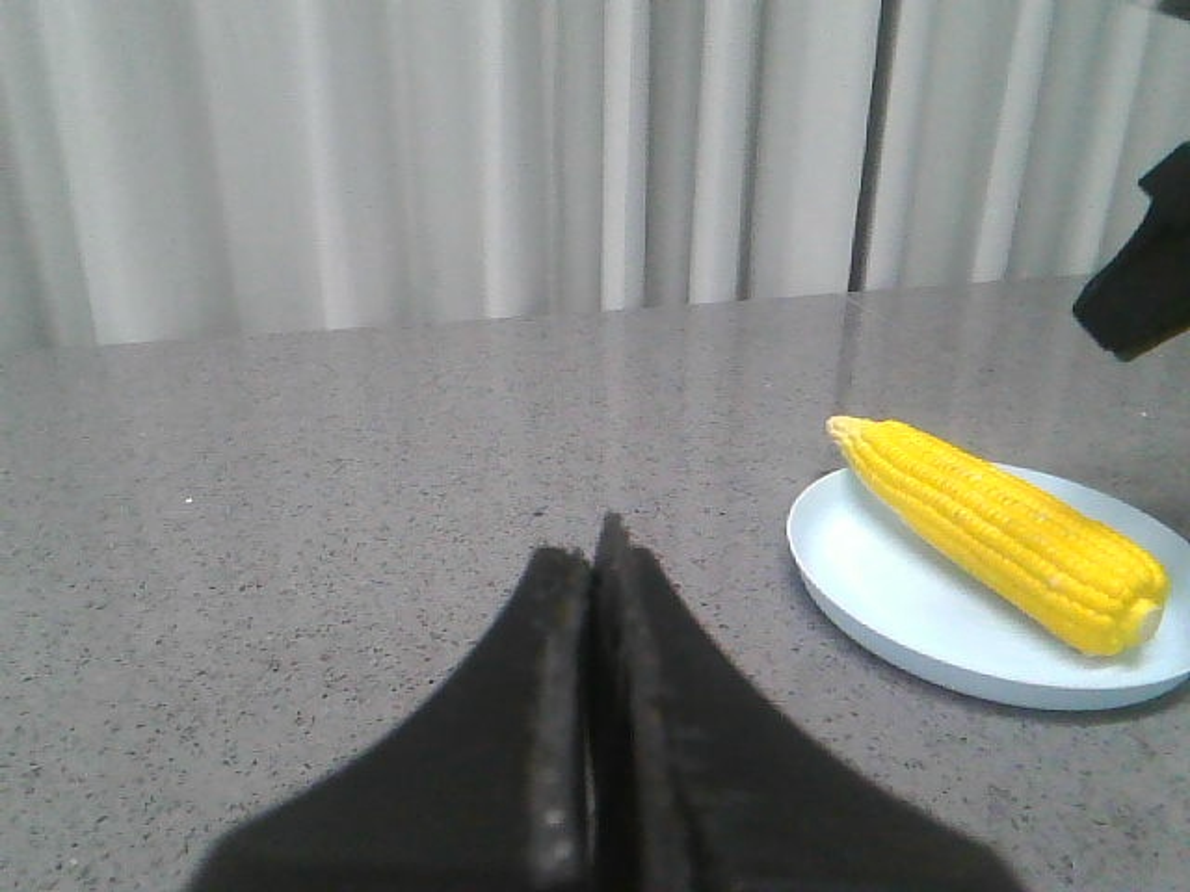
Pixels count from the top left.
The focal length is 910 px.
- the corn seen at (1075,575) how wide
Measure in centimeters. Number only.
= 4.9
